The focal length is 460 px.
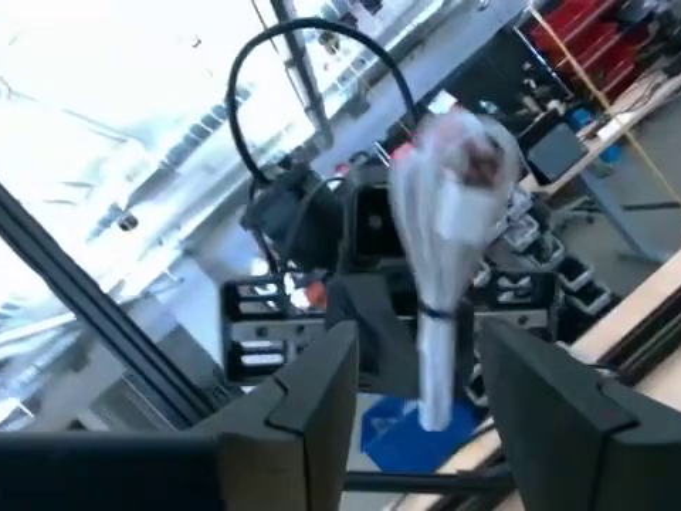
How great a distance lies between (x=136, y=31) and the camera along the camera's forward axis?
3.22m

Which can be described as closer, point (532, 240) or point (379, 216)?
point (379, 216)

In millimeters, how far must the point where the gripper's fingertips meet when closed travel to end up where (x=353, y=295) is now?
112

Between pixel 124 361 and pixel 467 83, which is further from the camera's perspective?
pixel 467 83

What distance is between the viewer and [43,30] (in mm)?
2785

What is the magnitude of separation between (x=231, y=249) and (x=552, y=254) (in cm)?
327.3

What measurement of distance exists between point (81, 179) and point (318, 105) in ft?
7.03

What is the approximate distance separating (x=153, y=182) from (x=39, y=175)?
892 mm

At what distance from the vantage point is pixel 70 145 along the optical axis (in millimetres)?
3563

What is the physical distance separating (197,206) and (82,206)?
95.6cm

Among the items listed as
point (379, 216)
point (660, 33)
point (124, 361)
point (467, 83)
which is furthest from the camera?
point (467, 83)

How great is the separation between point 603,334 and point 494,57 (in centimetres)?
416.0

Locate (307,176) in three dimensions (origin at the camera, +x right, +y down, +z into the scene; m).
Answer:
(-0.022, -0.054, 0.316)

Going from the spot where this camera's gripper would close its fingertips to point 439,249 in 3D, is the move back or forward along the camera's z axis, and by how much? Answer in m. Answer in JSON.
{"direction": "forward", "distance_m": 0.043}

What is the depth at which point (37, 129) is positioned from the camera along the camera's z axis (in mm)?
3250

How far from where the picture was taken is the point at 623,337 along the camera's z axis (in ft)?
2.11

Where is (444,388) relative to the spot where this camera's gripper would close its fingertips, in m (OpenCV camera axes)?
(0.020, 0.029, 0.057)

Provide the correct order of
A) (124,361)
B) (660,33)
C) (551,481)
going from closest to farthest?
(551,481) → (124,361) → (660,33)

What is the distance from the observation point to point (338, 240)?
0.31 metres

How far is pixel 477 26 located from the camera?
165.18 inches

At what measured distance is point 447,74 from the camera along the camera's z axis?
4264 millimetres

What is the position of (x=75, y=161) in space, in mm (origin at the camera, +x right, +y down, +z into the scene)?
(-2050, -734, 3696)

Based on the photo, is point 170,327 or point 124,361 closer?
point 124,361

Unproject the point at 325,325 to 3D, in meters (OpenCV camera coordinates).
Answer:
(-0.007, 0.036, 0.233)

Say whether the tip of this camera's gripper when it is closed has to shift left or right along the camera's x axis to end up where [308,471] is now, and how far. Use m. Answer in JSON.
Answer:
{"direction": "left", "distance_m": 0.023}

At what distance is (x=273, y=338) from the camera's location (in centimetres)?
24.0

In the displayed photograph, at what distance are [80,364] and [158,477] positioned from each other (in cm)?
511.3
